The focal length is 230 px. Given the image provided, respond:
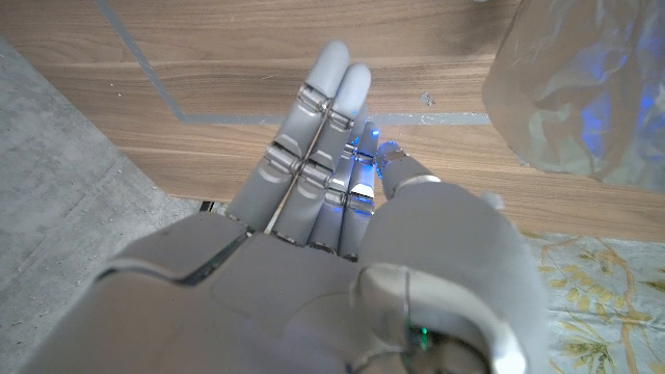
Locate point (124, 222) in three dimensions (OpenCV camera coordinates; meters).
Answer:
(-0.507, 0.062, 0.550)

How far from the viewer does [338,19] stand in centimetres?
26.6

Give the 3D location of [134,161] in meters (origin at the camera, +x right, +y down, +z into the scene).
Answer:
(-0.485, -0.074, 0.553)

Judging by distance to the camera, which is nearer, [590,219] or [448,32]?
[448,32]

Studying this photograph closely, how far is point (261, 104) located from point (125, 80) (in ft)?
0.76

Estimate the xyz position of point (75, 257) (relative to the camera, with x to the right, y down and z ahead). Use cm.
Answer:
(-52.7, 11.6, 46.5)

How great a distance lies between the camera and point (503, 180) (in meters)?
0.41

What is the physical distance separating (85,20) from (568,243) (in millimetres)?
883

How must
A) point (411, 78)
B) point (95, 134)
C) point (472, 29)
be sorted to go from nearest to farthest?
point (472, 29) → point (411, 78) → point (95, 134)

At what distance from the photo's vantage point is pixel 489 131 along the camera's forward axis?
33.9cm

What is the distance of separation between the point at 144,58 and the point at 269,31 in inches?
8.28

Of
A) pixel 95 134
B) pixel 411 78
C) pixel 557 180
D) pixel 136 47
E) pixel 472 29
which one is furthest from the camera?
pixel 95 134

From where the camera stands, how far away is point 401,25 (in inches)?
10.23

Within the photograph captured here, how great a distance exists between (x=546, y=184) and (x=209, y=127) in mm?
604

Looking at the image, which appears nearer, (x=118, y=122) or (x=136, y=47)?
(x=136, y=47)

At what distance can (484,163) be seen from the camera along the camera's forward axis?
0.38 meters

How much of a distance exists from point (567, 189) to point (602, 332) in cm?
20.5

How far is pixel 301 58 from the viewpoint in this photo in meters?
0.30

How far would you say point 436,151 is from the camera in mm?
381

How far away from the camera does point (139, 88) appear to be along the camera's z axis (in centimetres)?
38.8

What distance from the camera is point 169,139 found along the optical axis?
1.550 feet

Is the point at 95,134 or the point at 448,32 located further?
the point at 95,134

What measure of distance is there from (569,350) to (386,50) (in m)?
0.47
